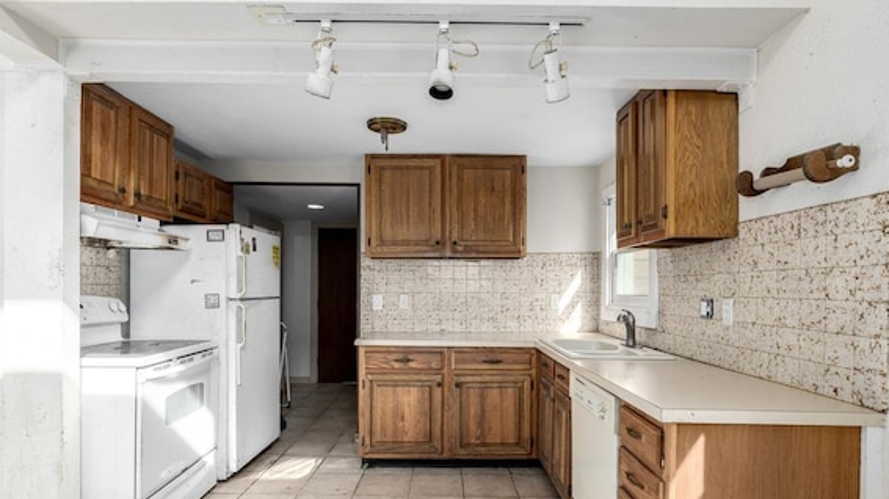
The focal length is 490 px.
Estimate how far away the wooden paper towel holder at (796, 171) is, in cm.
149.8
